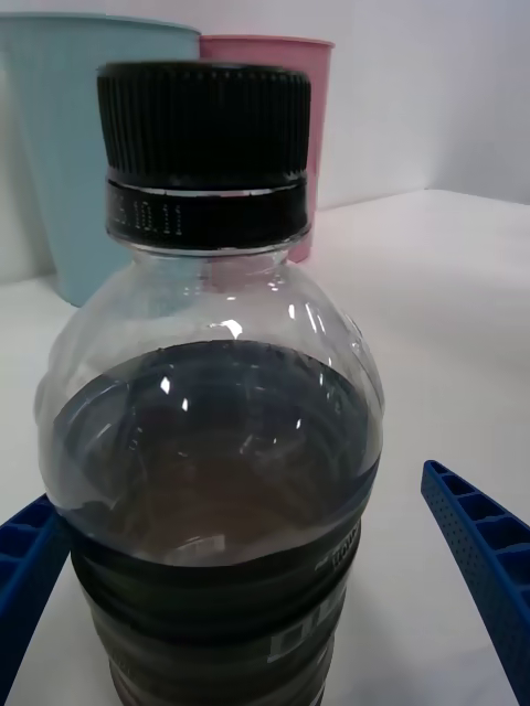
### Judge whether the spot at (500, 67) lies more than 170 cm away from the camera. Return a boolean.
false

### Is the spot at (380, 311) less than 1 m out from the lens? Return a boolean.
true

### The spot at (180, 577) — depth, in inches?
roughly 3.3 in

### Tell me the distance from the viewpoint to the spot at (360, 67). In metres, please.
roughly 0.661 m

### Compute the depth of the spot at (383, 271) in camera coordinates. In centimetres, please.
roughly 50.6 cm

